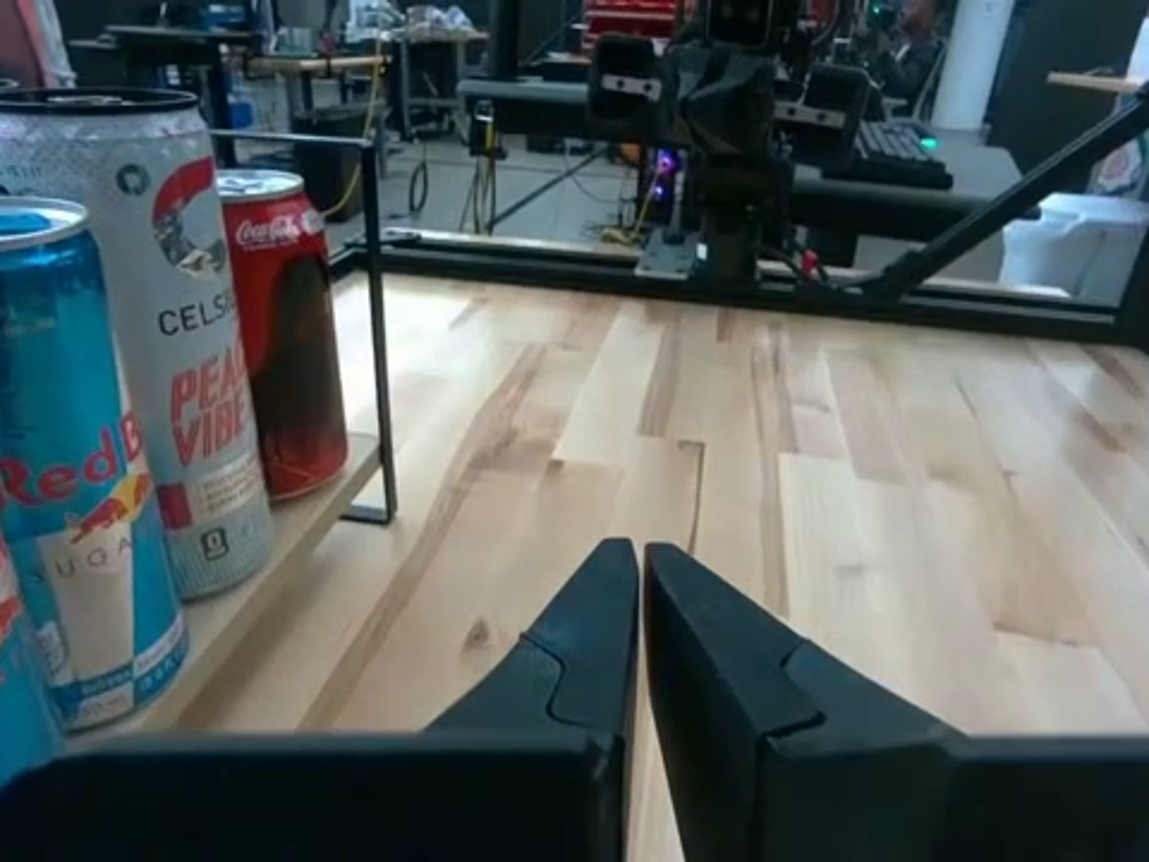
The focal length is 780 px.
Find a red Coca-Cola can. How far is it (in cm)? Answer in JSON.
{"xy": [278, 243], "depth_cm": 27.2}
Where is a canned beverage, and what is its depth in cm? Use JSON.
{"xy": [1, 252], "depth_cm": 16.3}
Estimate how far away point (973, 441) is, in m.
0.50
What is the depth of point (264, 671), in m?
0.30
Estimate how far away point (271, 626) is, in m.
0.32
